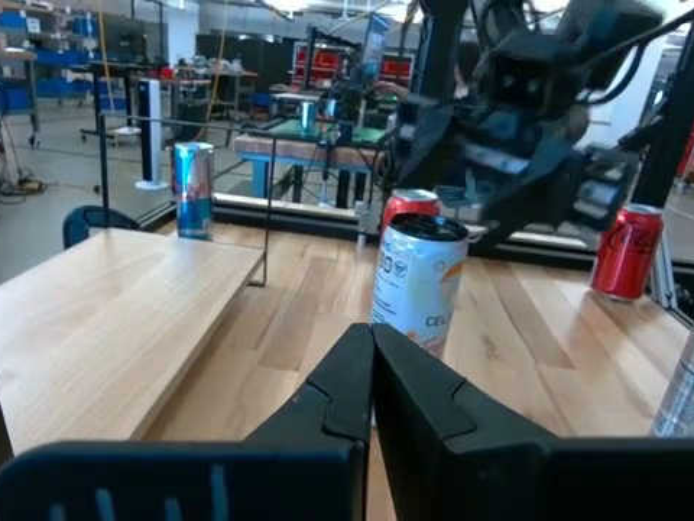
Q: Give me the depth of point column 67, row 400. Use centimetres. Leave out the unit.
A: 27.8
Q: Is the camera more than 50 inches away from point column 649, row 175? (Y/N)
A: N.
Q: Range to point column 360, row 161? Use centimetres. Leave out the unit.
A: 185.1
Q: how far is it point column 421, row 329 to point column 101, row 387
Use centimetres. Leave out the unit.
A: 21.2
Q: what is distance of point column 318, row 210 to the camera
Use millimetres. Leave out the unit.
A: 849
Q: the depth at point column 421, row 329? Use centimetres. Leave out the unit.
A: 31.6
